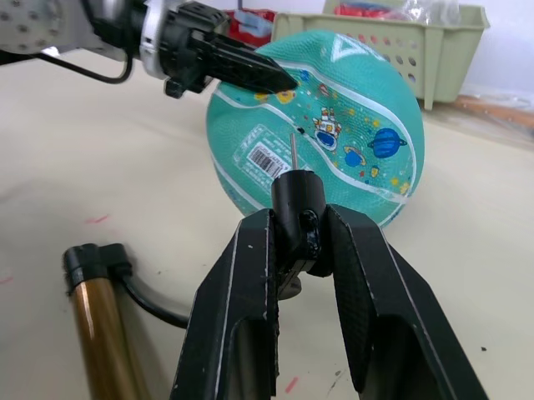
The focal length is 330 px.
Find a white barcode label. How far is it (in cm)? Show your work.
Pixel: (271, 164)
Endpoints: (262, 170), (275, 153)
Span in the image = √((275 - 262)² + (170 - 153)²) = 21 px
Real span ≈ 1.5 cm
Depth = focal length × real span / span in the image = 330 × 1.5 / 21 = 23.6 cm
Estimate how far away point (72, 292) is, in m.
0.23
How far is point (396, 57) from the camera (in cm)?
48.0
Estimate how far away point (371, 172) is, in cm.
21.8
